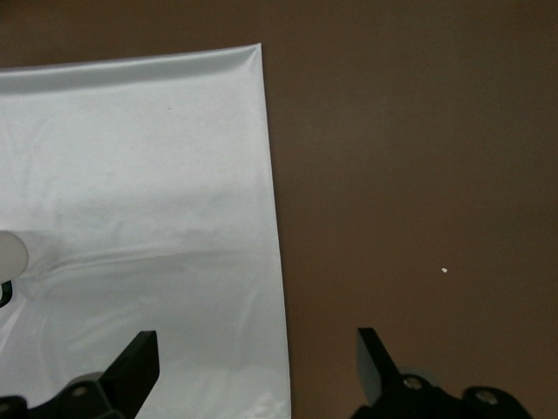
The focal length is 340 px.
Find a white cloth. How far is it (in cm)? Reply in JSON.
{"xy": [136, 187], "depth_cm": 57.3}
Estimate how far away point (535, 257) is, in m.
0.603
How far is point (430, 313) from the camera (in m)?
0.617
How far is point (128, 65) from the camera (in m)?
0.538
